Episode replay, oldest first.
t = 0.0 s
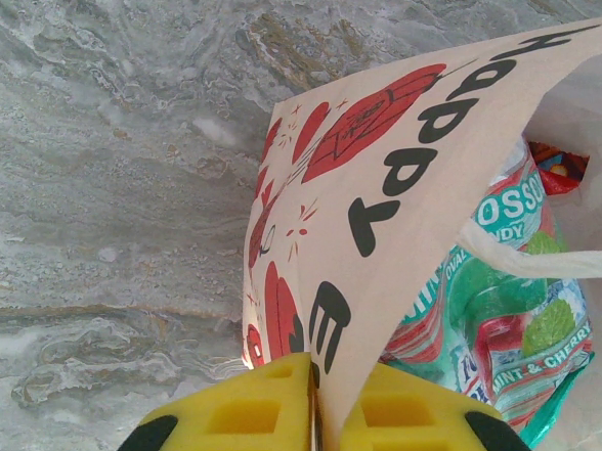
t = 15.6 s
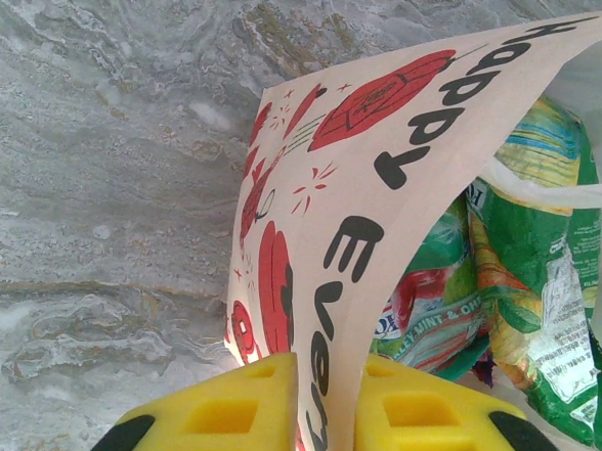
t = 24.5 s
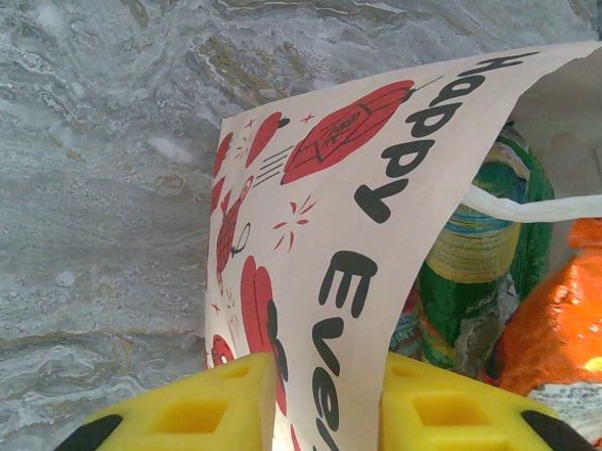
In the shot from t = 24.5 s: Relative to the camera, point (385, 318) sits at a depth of 7.2 centimeters.
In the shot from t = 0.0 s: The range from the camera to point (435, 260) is 6.4 centimeters.
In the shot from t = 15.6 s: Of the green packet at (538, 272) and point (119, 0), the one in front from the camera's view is the green packet at (538, 272).
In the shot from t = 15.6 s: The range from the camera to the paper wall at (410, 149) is 9.0 centimeters.
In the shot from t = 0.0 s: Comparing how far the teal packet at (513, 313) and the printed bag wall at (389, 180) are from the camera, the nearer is the printed bag wall.
